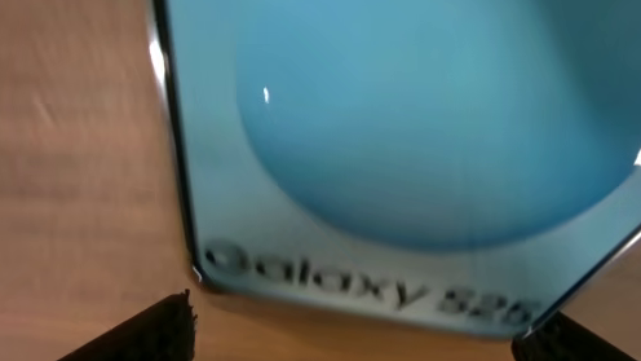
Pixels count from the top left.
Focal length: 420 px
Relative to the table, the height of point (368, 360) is 0.000 m.
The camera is 0.051 m above the table.
